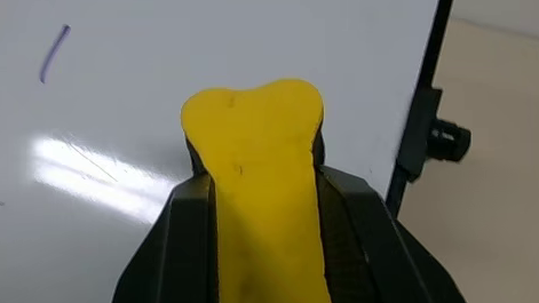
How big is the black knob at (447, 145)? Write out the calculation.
True size: about 1.3 cm
Edges: (444, 161), (453, 124)
Apparent size = sqrt((453 - 444)^2 + (161 - 124)^2) = 38 px
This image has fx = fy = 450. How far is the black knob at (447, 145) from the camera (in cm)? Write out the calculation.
Distance from the camera = focal length * true size / apparent size = 450 * 1.3 / 38 = 15.4 cm
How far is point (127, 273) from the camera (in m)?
0.070
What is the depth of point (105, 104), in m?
0.165
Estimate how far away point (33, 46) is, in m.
0.180
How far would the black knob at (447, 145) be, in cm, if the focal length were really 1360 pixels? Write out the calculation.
Distance from the camera = focal length * true size / apparent size = 1360 * 1.3 / 38 = 46.5 cm
